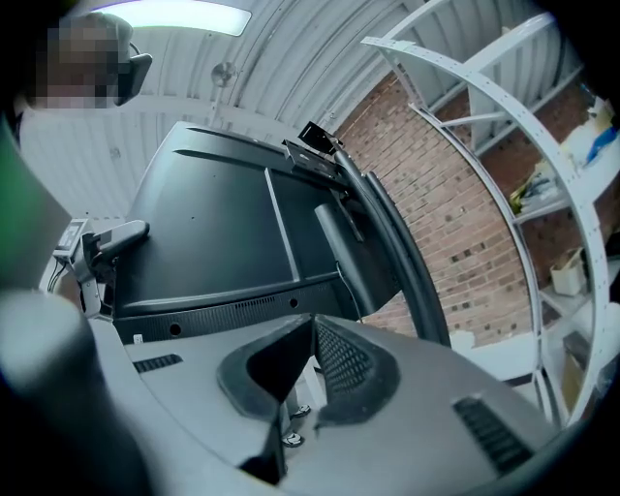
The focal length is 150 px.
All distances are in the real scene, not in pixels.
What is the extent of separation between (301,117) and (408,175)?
137.3cm

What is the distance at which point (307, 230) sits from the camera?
1.094ft

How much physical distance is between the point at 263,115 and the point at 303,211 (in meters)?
1.646

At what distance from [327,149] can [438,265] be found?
0.960 metres

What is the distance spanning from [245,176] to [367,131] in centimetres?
127.1

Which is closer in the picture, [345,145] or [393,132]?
[393,132]

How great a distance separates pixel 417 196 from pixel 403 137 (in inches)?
18.24

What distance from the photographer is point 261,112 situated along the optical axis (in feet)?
3.923

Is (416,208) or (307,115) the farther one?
(307,115)

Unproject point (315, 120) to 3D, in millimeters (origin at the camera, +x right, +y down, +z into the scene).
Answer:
(42, -1489, 1445)

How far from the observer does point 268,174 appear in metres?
0.345

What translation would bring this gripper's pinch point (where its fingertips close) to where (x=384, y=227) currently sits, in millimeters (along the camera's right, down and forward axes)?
(193, -98, 246)

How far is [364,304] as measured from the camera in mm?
300

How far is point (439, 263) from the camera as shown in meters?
0.727

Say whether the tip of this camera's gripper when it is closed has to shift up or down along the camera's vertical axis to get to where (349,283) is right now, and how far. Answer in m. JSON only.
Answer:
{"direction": "down", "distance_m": 0.034}

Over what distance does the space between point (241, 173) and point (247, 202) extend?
0.092m

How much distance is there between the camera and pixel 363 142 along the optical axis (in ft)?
3.553

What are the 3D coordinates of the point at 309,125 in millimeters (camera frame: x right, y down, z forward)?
(-11, -577, 592)

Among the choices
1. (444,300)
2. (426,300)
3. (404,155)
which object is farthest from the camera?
(404,155)

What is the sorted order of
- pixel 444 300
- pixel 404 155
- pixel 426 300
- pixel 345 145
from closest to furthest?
pixel 426 300
pixel 444 300
pixel 404 155
pixel 345 145

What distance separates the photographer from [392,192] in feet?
3.100

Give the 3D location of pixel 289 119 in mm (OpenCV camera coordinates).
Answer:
(-258, -1431, 1363)

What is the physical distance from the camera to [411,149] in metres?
0.794

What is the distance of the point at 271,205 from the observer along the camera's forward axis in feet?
1.016

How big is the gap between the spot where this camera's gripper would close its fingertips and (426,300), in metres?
0.355

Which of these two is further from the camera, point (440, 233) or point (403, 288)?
point (440, 233)
